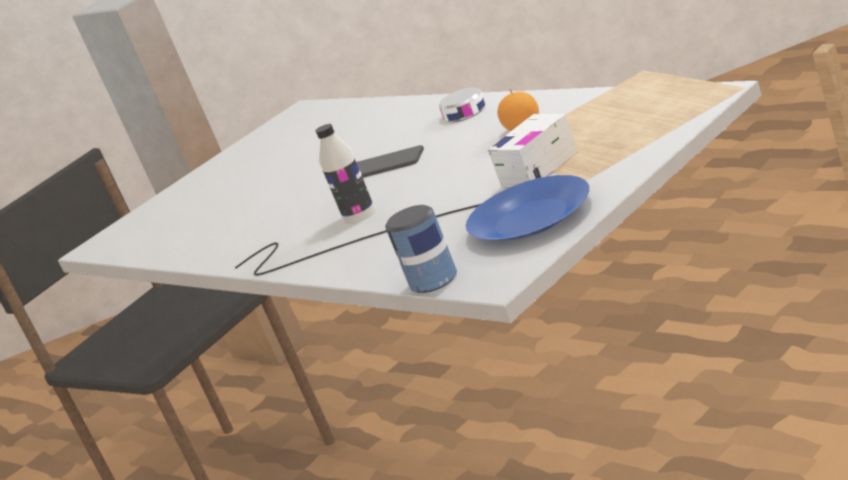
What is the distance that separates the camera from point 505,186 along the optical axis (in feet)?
7.631

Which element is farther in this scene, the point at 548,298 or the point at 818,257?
the point at 548,298

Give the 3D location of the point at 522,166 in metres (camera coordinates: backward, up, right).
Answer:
(-2.273, 0.116, 0.155)

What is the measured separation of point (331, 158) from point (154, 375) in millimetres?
1025

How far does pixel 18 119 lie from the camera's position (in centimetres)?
462.4

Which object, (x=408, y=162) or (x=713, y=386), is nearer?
(x=408, y=162)

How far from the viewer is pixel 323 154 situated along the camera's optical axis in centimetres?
238.2

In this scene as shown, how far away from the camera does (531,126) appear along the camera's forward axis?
2330mm

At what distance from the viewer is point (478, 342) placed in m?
3.803

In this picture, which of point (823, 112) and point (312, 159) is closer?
point (312, 159)

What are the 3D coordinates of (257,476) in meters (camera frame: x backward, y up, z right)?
(-3.585, -0.589, -0.415)

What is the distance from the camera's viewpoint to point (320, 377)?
155.39 inches

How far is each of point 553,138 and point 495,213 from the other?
179 mm

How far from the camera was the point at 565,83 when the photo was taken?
484.5 cm

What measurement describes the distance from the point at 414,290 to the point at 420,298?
0.017 m

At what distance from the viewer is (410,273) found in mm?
2069

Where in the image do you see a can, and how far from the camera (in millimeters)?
(421, 248), 2044 millimeters

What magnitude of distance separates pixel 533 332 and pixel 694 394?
624 mm
